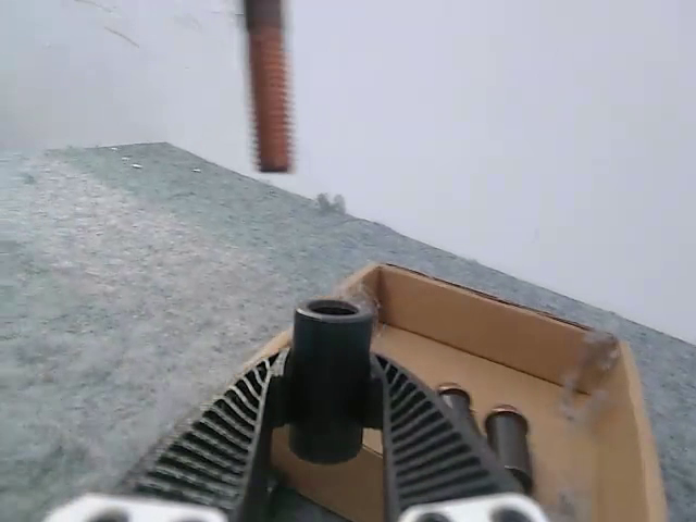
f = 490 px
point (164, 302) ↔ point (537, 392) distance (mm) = 247
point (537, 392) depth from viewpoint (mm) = 303
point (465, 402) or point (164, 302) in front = point (465, 402)
